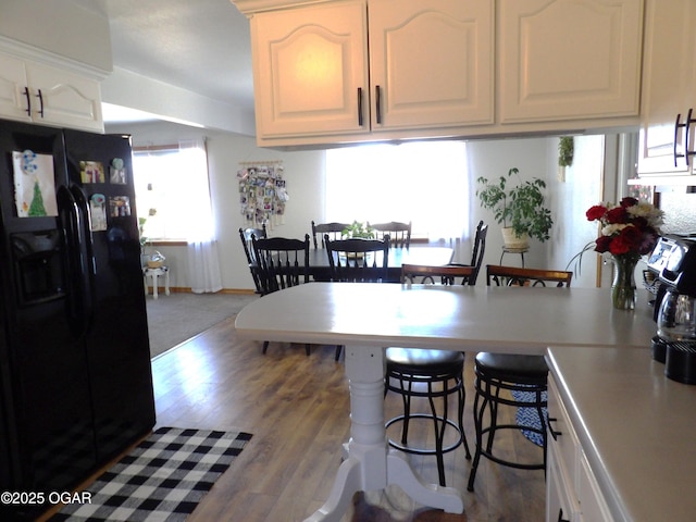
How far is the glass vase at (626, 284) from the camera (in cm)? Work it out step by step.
Edges: (625, 257), (623, 310)
Physical size ≈ 18.9 cm
Size in pixels = √((625 - 623)² + (310 - 257)²) = 53 px
Focal length ≈ 480 px
Distance = focal length · physical size / size in pixels = 480 · 18.9 / 53 = 171.2 cm
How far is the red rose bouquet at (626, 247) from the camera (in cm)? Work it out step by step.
Edges: (625, 197), (625, 309)
Physical size ≈ 38.0 cm
Size in pixels = 309 - 197 = 112 px
Distance = focal length · physical size / size in pixels = 480 · 38.0 / 112 = 162.9 cm
